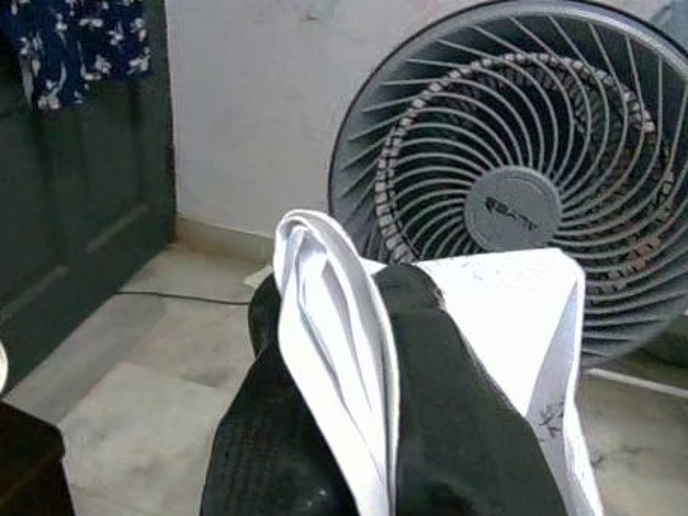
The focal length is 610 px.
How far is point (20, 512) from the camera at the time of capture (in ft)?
1.580

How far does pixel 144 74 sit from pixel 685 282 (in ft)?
3.349

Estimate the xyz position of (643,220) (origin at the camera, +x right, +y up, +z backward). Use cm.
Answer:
(18.5, 2.3, -39.6)

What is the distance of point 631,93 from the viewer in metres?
0.378

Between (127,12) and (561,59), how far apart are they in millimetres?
923

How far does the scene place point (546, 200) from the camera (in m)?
0.401

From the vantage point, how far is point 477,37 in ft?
1.267

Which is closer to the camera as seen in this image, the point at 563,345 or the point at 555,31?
the point at 563,345

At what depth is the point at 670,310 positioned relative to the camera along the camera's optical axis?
40.6cm

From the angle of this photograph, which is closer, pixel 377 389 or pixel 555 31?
pixel 377 389

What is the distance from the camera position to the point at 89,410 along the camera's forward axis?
42.23 inches

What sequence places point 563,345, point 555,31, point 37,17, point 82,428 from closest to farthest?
point 563,345, point 555,31, point 37,17, point 82,428

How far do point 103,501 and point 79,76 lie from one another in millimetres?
657

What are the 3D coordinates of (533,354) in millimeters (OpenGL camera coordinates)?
(32, -17, -107)

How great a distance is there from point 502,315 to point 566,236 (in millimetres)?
325

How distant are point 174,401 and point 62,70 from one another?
593mm

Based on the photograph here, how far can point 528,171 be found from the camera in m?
0.399

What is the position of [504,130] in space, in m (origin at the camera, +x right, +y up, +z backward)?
(0.102, 0.081, -0.402)

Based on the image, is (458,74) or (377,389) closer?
(377,389)

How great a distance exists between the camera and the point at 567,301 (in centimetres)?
11.3

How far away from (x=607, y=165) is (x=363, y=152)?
15.4cm

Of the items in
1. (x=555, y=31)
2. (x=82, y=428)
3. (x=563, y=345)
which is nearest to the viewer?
(x=563, y=345)

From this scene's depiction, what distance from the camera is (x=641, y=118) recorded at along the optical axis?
0.381 metres
